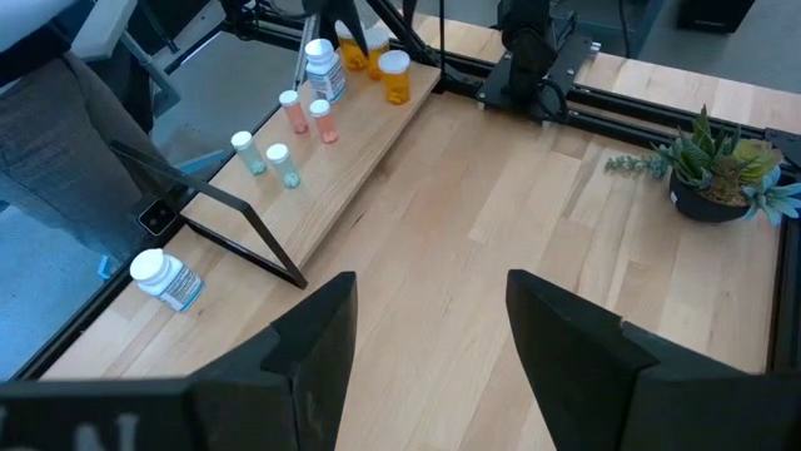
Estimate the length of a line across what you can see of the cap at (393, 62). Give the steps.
Physical size ≈ 4.5 cm
Edges: (378, 62), (409, 62)
Apparent size = 409 − 378 = 31 px
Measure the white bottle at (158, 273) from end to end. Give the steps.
Physical size ≈ 8.9 cm
Edges: (134, 259), (197, 297)
Apparent size = √((197 − 134)² + (297 − 259)²) = 74 px
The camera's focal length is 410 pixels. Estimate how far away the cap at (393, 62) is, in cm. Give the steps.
Distance = focal length × physical size / apparent size = 410 × 4.5 / 31 = 59.5 cm
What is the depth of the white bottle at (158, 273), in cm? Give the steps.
Distance = focal length × physical size / apparent size = 410 × 8.9 / 74 = 49.3 cm
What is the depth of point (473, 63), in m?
0.689
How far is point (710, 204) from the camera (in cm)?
45.6
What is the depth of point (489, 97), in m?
0.632
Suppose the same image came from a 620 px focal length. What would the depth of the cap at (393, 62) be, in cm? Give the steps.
Distance = focal length × physical size / apparent size = 620 × 4.5 / 31 = 90.0 cm
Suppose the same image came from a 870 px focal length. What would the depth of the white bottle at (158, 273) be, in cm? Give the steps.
Distance = focal length × physical size / apparent size = 870 × 8.9 / 74 = 104.6 cm
